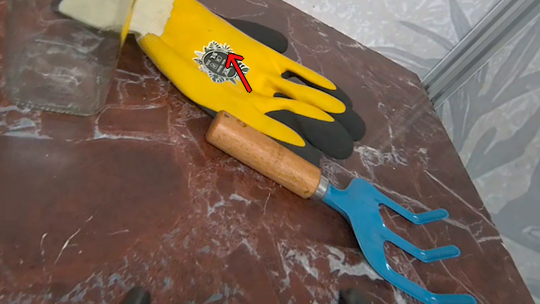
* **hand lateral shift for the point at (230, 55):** Left: 13 millimetres
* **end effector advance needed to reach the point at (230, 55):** 210 millimetres
